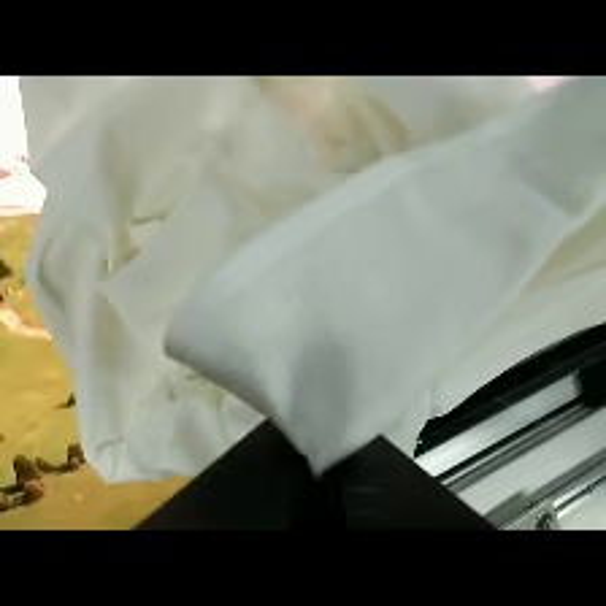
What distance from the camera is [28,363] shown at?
0.397m

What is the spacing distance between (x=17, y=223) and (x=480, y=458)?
41.8 centimetres

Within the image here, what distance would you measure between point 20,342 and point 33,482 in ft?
0.287

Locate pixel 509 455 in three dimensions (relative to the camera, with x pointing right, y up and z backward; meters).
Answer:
(0.203, -0.128, -0.580)

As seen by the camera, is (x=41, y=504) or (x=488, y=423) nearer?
(x=41, y=504)

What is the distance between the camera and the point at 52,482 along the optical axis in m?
0.405

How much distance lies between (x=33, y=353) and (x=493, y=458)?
1.298ft

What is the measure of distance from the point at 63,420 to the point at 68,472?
0.108 ft

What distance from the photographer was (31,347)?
15.65 inches

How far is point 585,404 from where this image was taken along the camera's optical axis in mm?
604

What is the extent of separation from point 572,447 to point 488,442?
89mm

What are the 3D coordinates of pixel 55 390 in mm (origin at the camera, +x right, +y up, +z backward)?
(-141, -49, -403)

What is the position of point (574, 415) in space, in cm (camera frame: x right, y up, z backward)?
(27.0, -9.5, -59.9)

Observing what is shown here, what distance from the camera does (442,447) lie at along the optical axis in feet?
1.833

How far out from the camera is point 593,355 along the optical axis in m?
0.606

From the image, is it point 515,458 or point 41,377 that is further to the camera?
point 515,458

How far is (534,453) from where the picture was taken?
0.583 m

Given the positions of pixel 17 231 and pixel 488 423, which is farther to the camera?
pixel 488 423

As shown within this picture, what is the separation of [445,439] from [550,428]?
0.110 meters

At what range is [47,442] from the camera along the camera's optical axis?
0.403m

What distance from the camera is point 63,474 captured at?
0.407 m
